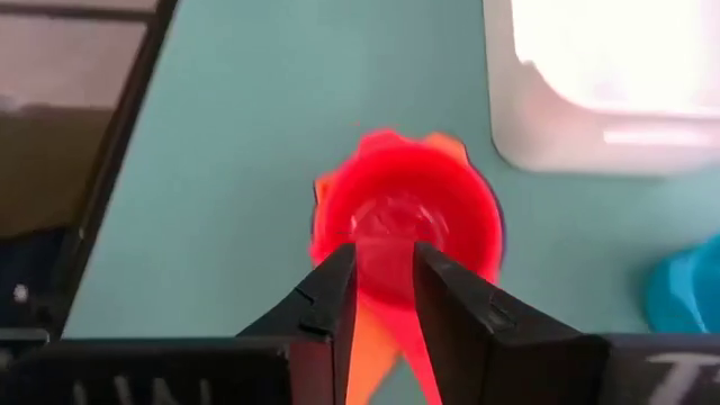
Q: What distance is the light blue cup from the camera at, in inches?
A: ~6.5 inches
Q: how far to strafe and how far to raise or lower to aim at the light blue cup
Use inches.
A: 5.4 inches to the right; 1.5 inches down
